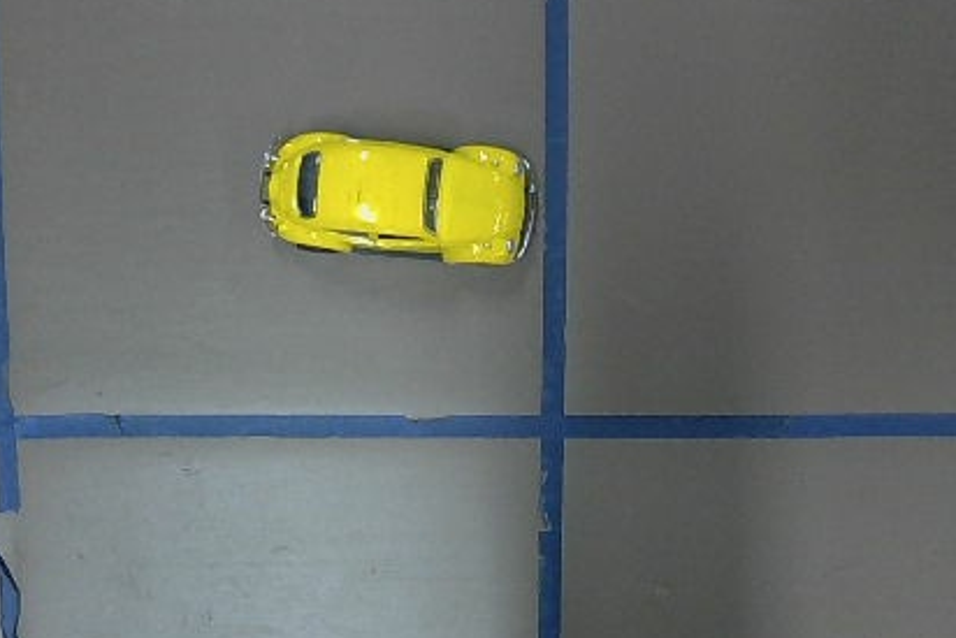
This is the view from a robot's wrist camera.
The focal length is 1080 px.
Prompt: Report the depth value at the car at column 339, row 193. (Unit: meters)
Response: Estimated at 0.428 m.

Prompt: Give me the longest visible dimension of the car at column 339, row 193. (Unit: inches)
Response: 4.5 in.

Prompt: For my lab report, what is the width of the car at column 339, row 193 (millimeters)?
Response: It's about 43 mm across.

